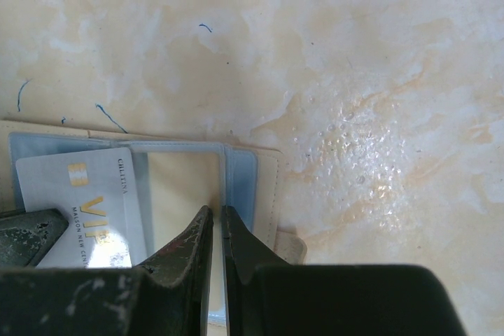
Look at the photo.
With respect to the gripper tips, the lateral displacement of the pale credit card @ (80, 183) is 7 centimeters left.
